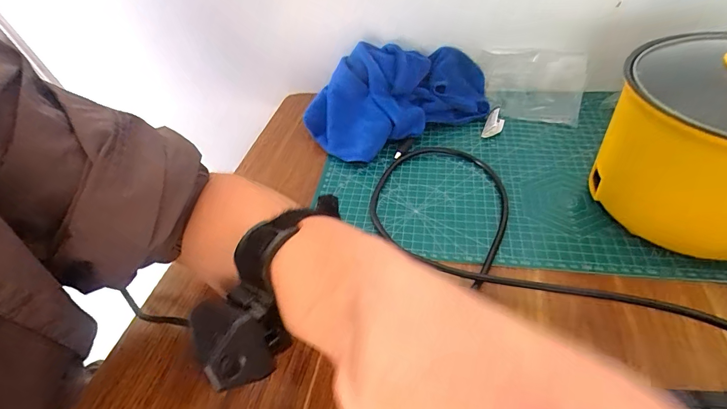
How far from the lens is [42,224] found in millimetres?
222

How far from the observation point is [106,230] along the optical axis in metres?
0.230

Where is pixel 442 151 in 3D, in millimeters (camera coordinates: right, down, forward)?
(95, -64, 451)

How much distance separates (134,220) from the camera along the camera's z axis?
23.6cm

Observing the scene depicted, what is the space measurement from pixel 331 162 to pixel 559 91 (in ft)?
1.057

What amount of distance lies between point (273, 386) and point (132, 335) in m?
0.139

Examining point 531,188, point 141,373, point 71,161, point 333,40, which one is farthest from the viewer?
point 333,40

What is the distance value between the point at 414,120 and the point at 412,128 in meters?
0.011

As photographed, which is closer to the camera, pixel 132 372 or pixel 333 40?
pixel 132 372

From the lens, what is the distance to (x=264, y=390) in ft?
0.916

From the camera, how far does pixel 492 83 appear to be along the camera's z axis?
517 millimetres

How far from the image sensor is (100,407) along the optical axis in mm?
283

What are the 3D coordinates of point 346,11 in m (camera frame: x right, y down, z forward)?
(-0.019, -0.219, 0.424)

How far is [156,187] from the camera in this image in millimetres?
247

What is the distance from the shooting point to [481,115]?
488mm

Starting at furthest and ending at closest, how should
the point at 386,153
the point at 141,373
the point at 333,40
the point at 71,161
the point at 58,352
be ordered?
1. the point at 333,40
2. the point at 386,153
3. the point at 141,373
4. the point at 58,352
5. the point at 71,161

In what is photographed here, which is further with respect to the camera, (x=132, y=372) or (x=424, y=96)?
(x=424, y=96)

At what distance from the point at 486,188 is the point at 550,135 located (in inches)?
5.14

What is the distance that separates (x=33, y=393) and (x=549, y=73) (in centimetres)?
59.4

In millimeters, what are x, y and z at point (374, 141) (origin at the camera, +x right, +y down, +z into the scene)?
(13, -74, 442)

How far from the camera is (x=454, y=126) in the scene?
486 millimetres

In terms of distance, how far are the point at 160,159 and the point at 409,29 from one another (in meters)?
0.367

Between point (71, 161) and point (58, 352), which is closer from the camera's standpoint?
point (71, 161)
